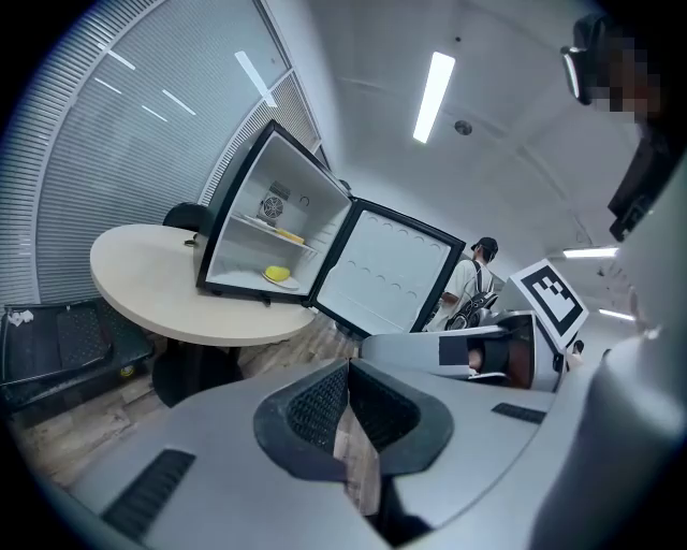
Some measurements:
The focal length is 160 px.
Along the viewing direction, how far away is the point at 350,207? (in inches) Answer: 23.4 inches
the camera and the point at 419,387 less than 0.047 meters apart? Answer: no
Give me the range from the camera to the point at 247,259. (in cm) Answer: 59.0 centimeters
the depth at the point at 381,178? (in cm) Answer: 305.5 centimeters
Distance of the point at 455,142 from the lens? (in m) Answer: 2.213 meters
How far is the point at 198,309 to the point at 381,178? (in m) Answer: 3.654 meters
